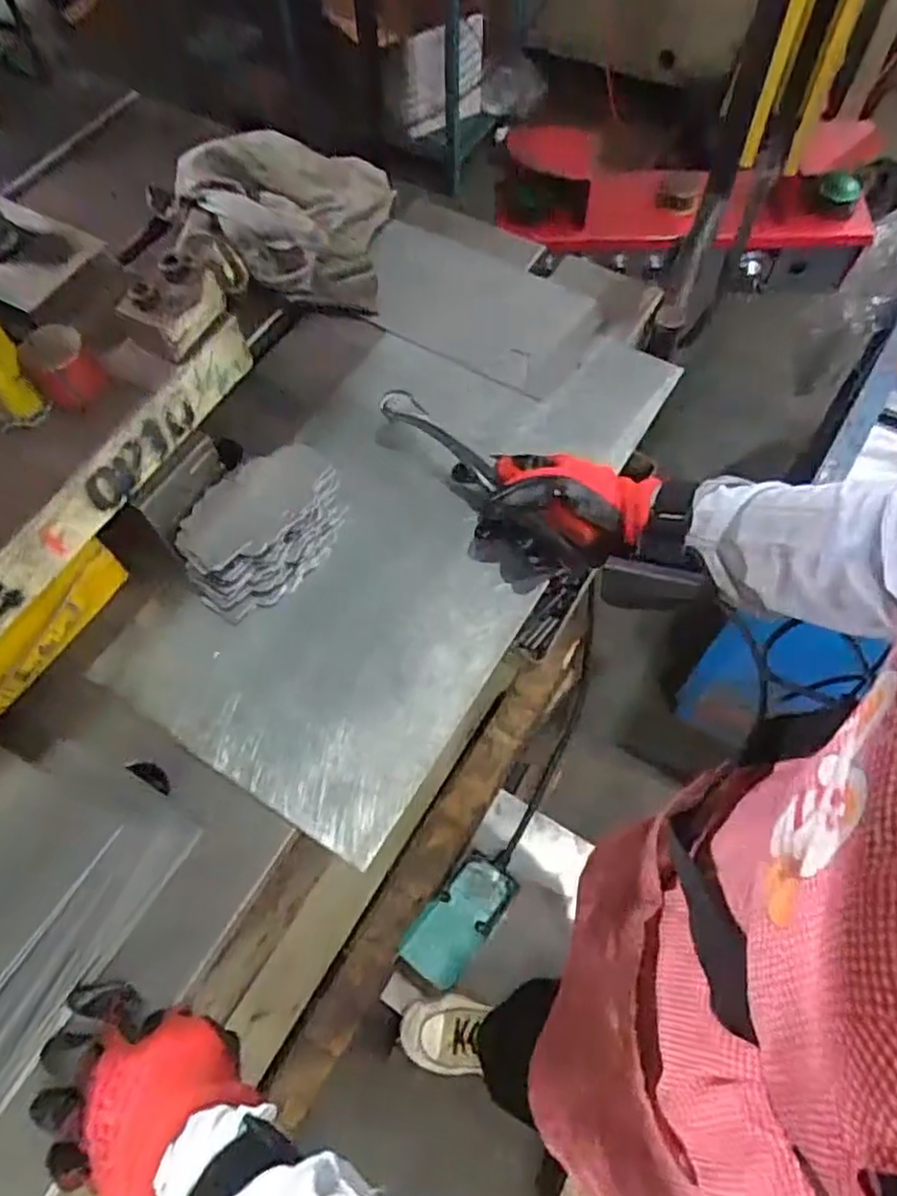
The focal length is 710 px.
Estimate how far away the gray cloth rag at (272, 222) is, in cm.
70.2
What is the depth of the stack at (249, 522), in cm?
55.8
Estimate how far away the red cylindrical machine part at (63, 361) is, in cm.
45.9
